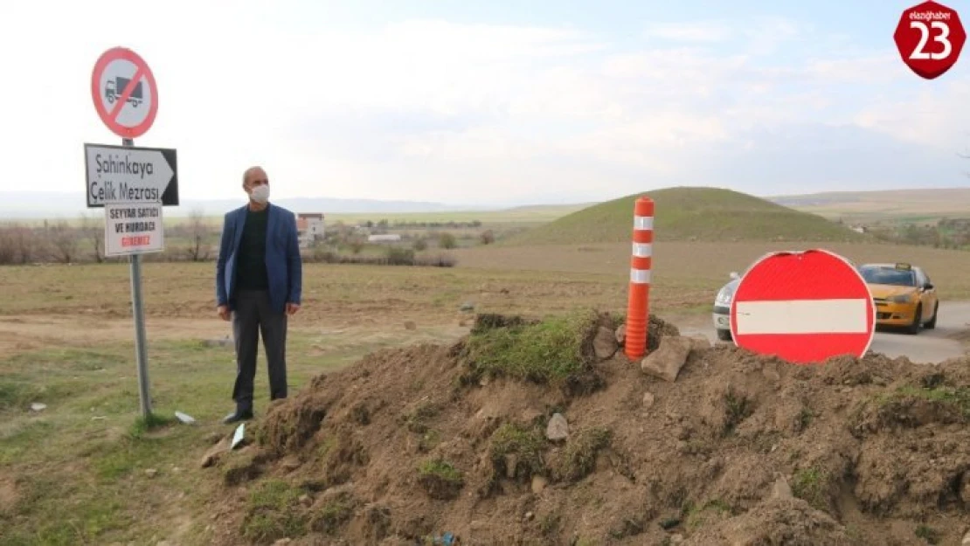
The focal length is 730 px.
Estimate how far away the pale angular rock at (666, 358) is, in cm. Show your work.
Edges: (678, 336), (654, 377)
Real size ≈ 29.3 cm
Size in the image = √((678 - 654)² + (377 - 336)²) = 48 px
Distance = focal length · real size / size in the image = 730 · 29.3 / 48 = 445.6 cm
